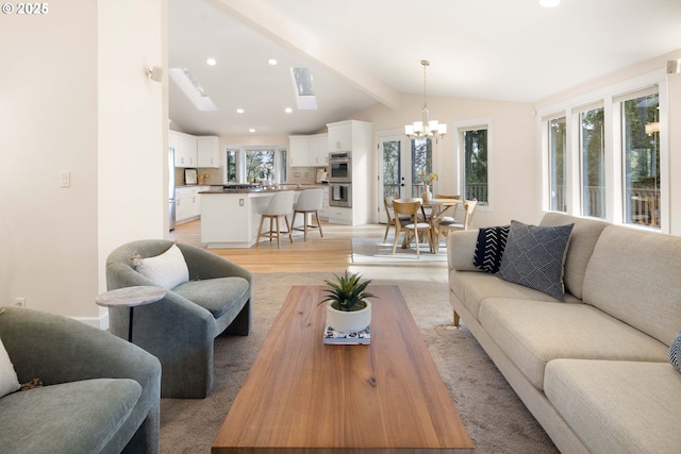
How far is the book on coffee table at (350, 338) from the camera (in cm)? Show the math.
Opposite edges: (323, 335), (371, 335)
Actual span ≈ 20.9 cm
Apparent span = 371 - 323 = 48 px
Focal length ≈ 430 px
Depth = focal length * actual span / apparent span = 430 * 20.9 / 48 = 187.2 cm
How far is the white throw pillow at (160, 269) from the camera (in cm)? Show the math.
Opposite edges: (136, 271), (183, 253)
Actual span ≈ 31.2 cm
Apparent span = sqrt((183 - 136)^2 + (271 - 253)^2) = 50 px
Depth = focal length * actual span / apparent span = 430 * 31.2 / 50 = 268.3 cm
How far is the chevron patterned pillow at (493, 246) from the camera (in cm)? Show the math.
Opposite edges: (495, 226), (485, 272)
Actual span ≈ 33.8 cm
Apparent span = sqrt((495 - 485)^2 + (272 - 226)^2) = 47 px
Depth = focal length * actual span / apparent span = 430 * 33.8 / 47 = 309.2 cm
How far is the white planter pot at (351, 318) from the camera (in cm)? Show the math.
Opposite edges: (326, 316), (371, 316)
Actual span ≈ 20.1 cm
Apparent span = 371 - 326 = 45 px
Depth = focal length * actual span / apparent span = 430 * 20.1 / 45 = 192.1 cm
